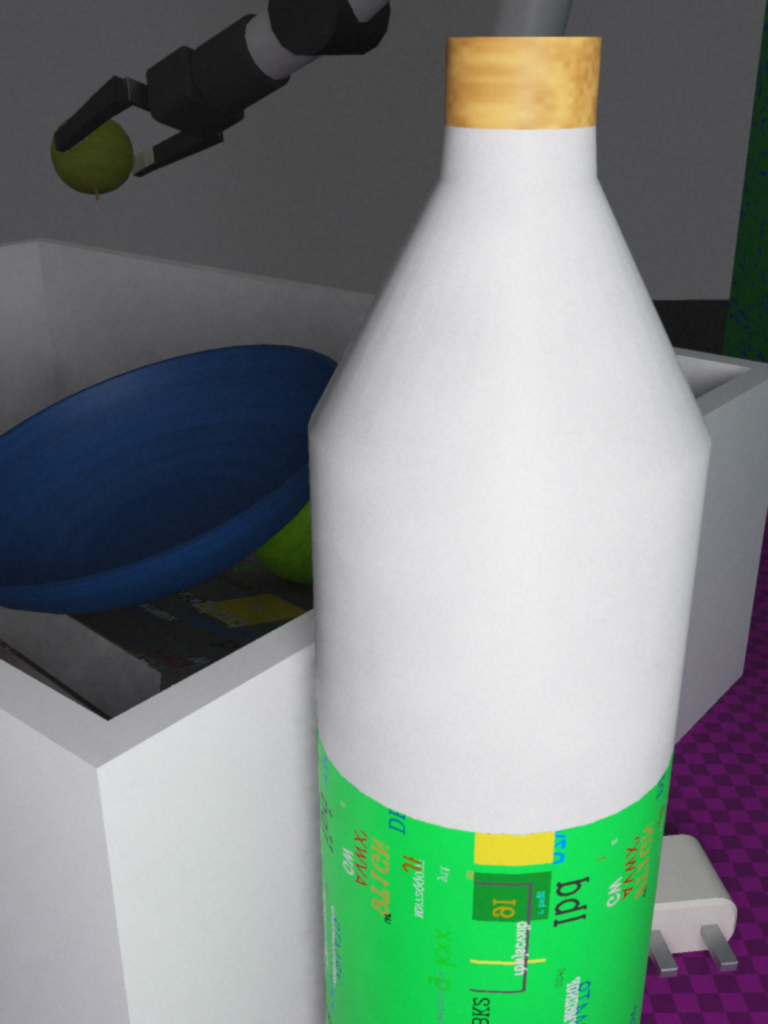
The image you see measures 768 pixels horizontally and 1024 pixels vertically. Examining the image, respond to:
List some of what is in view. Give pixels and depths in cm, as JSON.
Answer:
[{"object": "bowl", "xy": [156, 477], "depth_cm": 50.7}]

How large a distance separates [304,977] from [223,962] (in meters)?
0.042

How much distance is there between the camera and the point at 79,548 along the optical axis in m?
0.470

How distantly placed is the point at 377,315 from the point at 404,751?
92 millimetres

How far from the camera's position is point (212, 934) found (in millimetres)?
278

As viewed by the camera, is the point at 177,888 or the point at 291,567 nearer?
the point at 177,888

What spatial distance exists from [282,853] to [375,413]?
0.139 meters

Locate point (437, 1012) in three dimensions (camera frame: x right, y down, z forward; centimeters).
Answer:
(1.3, 11.8, 25.6)

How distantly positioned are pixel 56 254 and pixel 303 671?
25.62 inches

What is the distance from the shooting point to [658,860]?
268 millimetres

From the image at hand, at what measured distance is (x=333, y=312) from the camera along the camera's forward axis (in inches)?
26.51

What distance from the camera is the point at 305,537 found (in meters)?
0.475

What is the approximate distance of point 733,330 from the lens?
1.056 meters

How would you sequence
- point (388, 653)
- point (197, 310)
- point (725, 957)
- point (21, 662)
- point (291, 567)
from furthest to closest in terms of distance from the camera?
point (197, 310), point (21, 662), point (291, 567), point (725, 957), point (388, 653)

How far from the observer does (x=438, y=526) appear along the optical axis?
0.207 m

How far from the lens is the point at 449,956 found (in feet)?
0.813

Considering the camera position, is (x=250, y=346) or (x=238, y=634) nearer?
(x=238, y=634)

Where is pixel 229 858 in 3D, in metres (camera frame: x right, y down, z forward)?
(-0.039, 0.088, 0.275)
